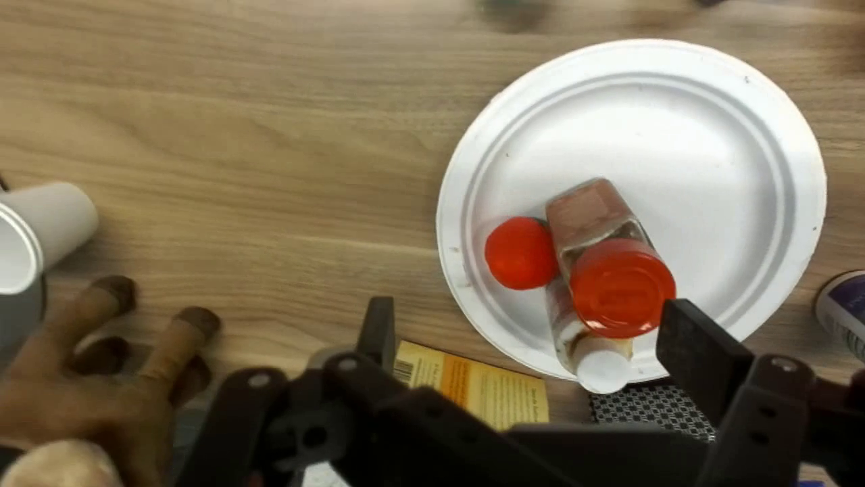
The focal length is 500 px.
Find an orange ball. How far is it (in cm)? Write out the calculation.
Pixel: (517, 249)
Endpoints: (511, 217), (527, 289)
Size in pixels = √((527 - 511)² + (289 - 217)²) = 74 px
Actual size ≈ 4.4 cm
Distance from the camera = focal length · actual size / size in pixels = 500 · 4.4 / 74 = 29.7 cm
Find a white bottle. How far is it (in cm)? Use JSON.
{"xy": [592, 356], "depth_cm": 24.8}
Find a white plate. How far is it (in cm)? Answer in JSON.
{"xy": [653, 113], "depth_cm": 28.4}
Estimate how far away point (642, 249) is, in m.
0.219
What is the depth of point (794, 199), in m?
0.278
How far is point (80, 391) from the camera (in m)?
0.298
